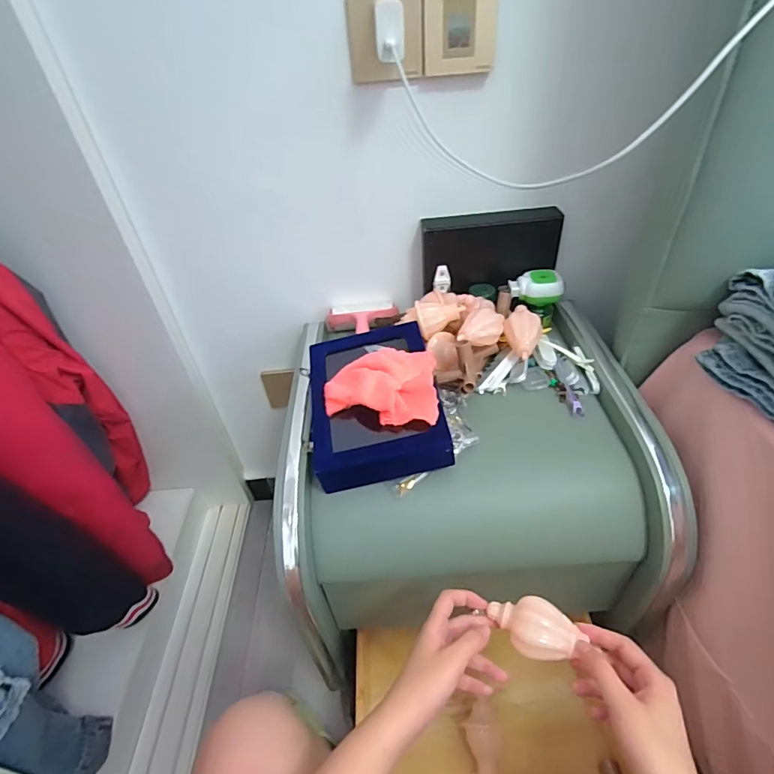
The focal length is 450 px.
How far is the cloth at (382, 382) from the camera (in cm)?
52.7
